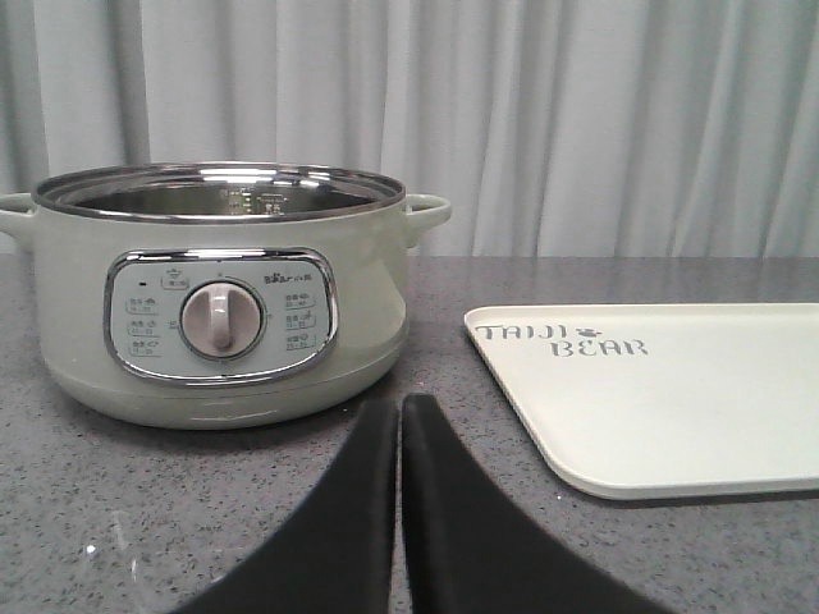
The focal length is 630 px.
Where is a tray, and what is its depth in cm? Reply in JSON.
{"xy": [644, 402], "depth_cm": 42.5}
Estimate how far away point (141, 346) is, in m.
0.330
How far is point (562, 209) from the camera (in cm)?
80.2
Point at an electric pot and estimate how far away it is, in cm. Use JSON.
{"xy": [218, 294], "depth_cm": 32.1}
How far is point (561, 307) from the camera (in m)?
0.576
